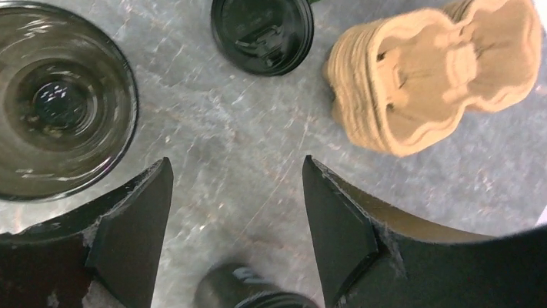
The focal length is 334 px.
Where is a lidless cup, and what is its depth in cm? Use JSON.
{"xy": [24, 101], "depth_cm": 21.2}
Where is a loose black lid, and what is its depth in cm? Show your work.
Location: (262, 18)
Edge pixels: (210, 20), (313, 20)
Apparent span = 313 - 210 = 103 px
True span ≈ 9.0 cm
Distance from the camera = focal length * true span / apparent span = 334 * 9.0 / 103 = 29.2 cm
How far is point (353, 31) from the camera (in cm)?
26.3
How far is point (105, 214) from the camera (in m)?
0.084
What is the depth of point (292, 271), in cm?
31.6
